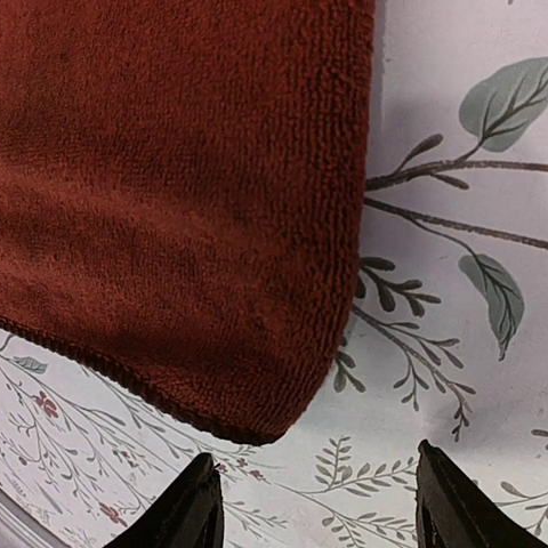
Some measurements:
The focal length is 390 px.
To keep the part of the flowered table cover at pixel (510,339) in view, which half of the photo should you cover, the left or right? left
After mirroring the image top-to-bottom, is the flowered table cover at pixel (510,339) on the left or right side? right
